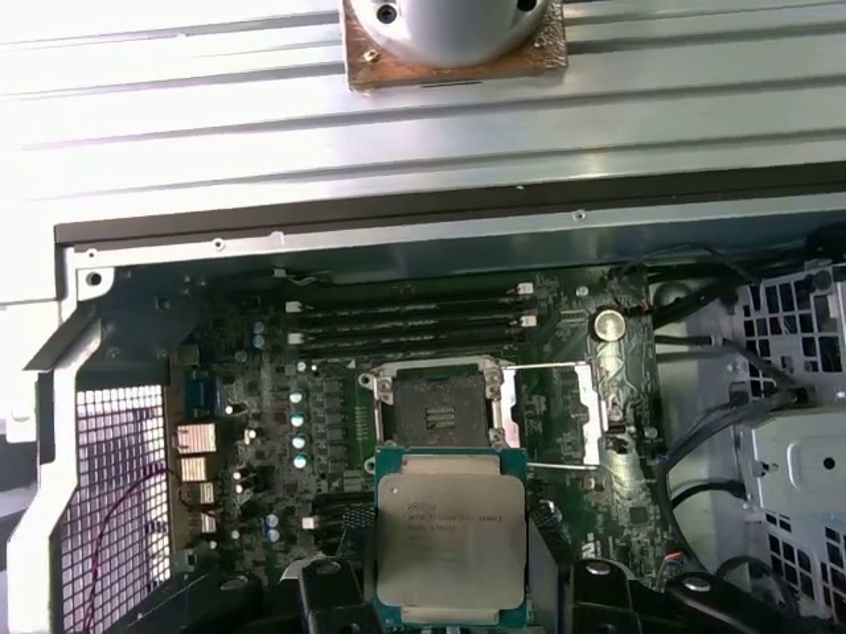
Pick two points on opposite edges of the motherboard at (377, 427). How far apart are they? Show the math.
Physical size ≈ 30.2 cm
Edges: (178, 428), (661, 426)
Apparent size = sqrt((661 - 178)^2 + (428 - 426)^2) = 483 px
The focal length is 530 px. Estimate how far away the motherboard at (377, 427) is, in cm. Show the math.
Depth = focal length * physical size / apparent size = 530 * 30.2 / 483 = 33.1 cm
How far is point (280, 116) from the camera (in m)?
0.38
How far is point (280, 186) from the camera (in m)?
0.37
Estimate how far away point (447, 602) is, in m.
0.15
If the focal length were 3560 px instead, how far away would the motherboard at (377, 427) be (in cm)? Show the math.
Depth = focal length * physical size / apparent size = 3560 * 30.2 / 483 = 222.6 cm
